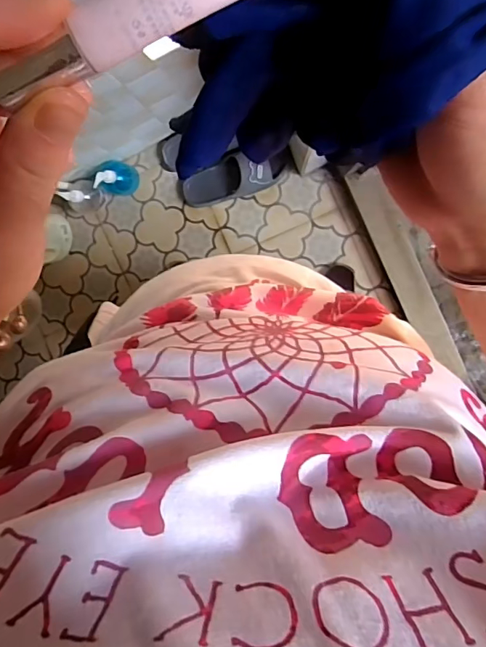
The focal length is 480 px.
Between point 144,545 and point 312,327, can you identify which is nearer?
point 144,545

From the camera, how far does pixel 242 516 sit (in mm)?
189

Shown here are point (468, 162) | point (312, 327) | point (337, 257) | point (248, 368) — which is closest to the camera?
point (468, 162)

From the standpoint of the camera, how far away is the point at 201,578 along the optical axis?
0.568 ft

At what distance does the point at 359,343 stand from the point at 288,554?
11.5 centimetres

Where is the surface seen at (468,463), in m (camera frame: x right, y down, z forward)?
(0.090, 0.055, 0.208)

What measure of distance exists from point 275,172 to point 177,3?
3.547ft

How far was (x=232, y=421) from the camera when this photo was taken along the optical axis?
0.220 m

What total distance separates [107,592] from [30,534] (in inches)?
1.27

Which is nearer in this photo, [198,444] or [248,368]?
[198,444]

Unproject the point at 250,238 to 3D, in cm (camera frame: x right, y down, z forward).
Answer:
(1.5, -22.4, 122.4)

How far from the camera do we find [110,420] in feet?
0.714

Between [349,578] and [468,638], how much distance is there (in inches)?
1.45

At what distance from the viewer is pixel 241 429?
0.220m

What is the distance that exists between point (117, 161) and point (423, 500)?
1113 millimetres

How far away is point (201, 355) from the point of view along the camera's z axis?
0.242 metres

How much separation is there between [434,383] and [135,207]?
110.8cm

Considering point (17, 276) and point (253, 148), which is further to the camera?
point (253, 148)

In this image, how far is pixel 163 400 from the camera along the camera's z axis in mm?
223

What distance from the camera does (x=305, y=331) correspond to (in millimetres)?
264

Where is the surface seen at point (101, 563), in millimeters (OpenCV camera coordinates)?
(-50, 82, 172)

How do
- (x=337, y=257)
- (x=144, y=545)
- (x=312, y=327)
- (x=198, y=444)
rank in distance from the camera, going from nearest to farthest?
(x=144, y=545) < (x=198, y=444) < (x=312, y=327) < (x=337, y=257)

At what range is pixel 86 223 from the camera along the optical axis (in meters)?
1.246
